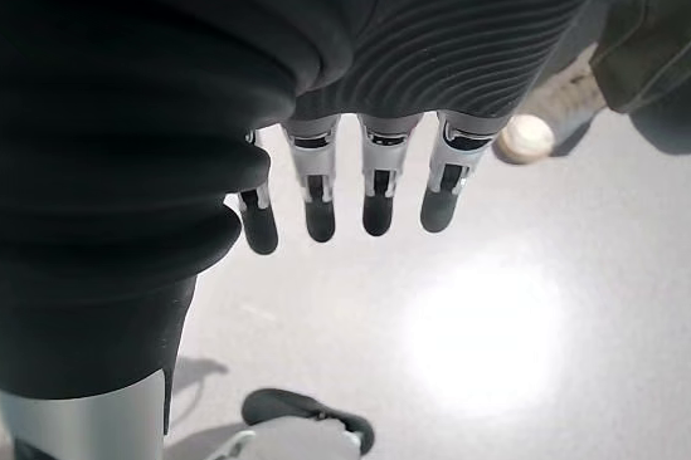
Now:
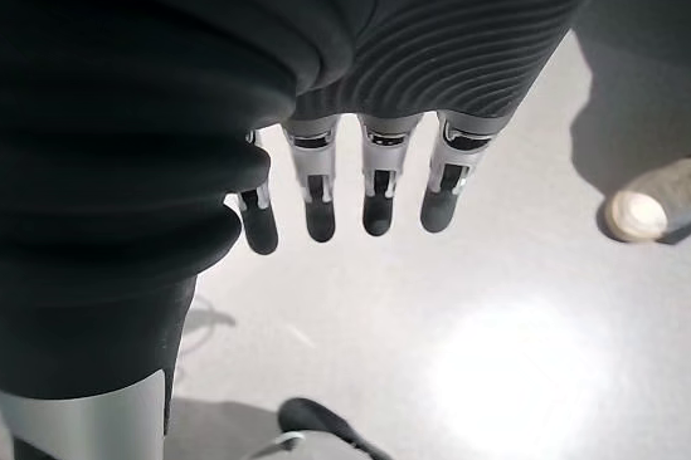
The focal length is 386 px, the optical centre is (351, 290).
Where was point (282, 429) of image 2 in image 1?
[246, 424]
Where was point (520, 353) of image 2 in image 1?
[456, 288]
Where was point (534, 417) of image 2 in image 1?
[484, 343]
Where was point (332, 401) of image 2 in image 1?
[294, 382]
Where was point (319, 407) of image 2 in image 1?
[283, 393]
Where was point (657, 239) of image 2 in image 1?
[551, 153]
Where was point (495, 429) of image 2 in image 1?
[452, 363]
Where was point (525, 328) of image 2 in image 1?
[455, 264]
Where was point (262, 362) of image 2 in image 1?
[215, 365]
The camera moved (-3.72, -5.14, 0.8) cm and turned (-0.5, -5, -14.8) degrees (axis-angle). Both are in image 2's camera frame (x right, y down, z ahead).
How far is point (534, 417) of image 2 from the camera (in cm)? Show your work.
In image 1: (484, 343)
Lens distortion: small
With the camera's turn undone = (484, 343) rotated by (0.5, 5, 14.8) degrees = (504, 379)
Parallax in y = 379 - 417 = -38 px
Pixels from centre = 379 - 290 = 89 px
Depth = (focal length * move down - pixels from centre * move ahead) / parallax = (386 * (-5.14) - 89 * 0.8) / (-38) = (-1984.04 - 71.2) / (-38) = -2055.24 / (-38) = 54.1 cm
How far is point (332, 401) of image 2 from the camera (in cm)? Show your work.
In image 1: (294, 382)
Lens distortion: small
With the camera's turn undone = (294, 382) rotated by (0.5, 5, 14.8) degrees = (307, 364)
Parallax in y = 364 - 401 = -37 px
Pixels from centre = 364 - 290 = 74 px
Depth = (focal length * move down - pixels from centre * move ahead) / parallax = (386 * (-5.14) - 74 * 0.8) / (-37) = (-1984.04 - 59.2) / (-37) = -2043.24 / (-37) = 55.2 cm
